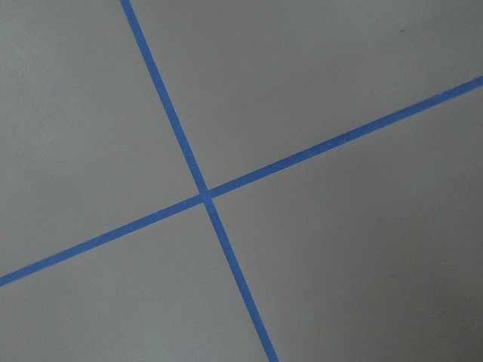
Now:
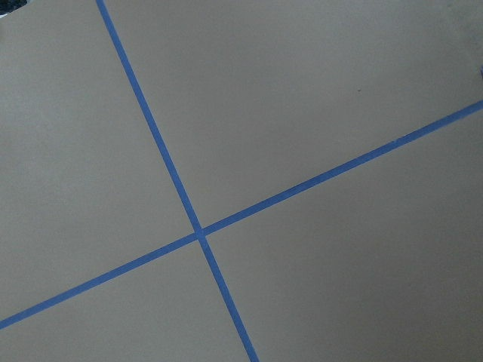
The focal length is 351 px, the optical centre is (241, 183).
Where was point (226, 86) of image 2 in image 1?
[242, 20]
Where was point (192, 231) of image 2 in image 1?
[197, 193]
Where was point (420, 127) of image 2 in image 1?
[472, 78]
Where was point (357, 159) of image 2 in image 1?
[394, 115]
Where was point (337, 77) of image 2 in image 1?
[377, 13]
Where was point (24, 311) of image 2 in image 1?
[7, 275]
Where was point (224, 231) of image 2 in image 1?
[234, 193]
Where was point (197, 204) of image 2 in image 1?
[203, 162]
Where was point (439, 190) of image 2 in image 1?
out of view
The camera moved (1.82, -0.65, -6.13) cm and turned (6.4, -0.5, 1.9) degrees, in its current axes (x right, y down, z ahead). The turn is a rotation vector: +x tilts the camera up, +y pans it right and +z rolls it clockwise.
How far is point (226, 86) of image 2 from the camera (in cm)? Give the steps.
In image 1: (242, 20)
Lens distortion: small
Corrected for the turn = (242, 20) rotated by (-6.4, 0.5, -1.9) degrees = (240, 65)
Shift in y = 65 - 86 = -21 px
Pixels from centre = 65 - 183 = -118 px
Depth = (focal length * move down - pixels from centre * move ahead) / shift = (351 * (-0.65) - (-118) * (-6.13)) / (-21) = (-228.15 - 723.34) / (-21) = -951.49 / (-21) = 45.3 cm
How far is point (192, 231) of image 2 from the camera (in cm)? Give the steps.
In image 1: (197, 193)
Lens distortion: small
Corrected for the turn = (197, 193) rotated by (-6.4, 0.5, -1.9) degrees = (201, 234)
Shift in x = 201 - 192 = 9 px, too small to triangulate
Depth by eye ≈ 44.8 cm
